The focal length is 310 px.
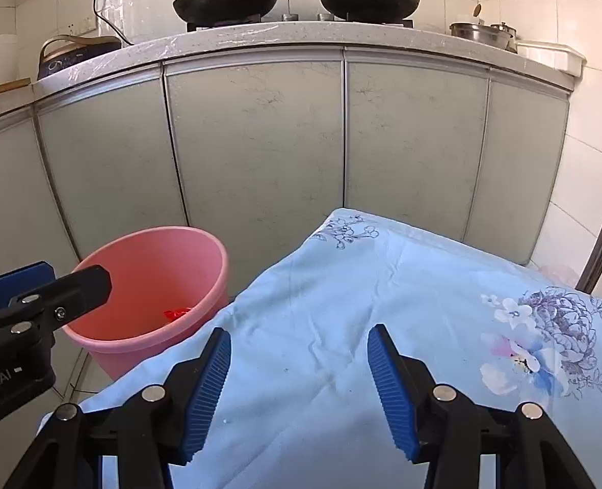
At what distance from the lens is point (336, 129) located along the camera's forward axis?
683 millimetres

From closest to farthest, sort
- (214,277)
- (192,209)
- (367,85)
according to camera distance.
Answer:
(214,277) → (367,85) → (192,209)

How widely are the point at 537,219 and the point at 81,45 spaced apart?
5.169 ft

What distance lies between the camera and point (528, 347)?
9.18 inches

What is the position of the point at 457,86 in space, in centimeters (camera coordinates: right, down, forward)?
(38.9, -39.5, 64.0)

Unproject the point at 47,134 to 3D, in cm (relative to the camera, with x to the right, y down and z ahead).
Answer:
(-65.0, -28.8, 57.1)

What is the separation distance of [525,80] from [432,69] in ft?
1.07

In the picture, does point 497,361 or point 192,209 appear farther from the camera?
point 192,209

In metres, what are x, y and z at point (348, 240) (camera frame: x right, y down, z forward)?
(0.058, -0.005, 0.374)

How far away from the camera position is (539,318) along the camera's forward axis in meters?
0.26

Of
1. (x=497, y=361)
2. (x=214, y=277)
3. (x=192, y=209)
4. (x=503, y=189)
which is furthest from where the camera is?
(x=503, y=189)

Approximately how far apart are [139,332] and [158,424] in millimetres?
451

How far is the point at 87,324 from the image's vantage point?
331 millimetres

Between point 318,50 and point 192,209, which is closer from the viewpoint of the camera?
point 318,50

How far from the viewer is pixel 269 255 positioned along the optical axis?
2.785 ft

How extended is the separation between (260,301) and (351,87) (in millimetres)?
547

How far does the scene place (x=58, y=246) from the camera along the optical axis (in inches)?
26.47

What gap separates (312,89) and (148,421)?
68.6 cm

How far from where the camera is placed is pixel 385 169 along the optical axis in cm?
74.7

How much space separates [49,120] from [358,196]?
83.3cm

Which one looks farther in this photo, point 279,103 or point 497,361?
point 279,103

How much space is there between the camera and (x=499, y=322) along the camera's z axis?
0.26 m

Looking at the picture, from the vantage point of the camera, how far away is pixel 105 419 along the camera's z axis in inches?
2.54
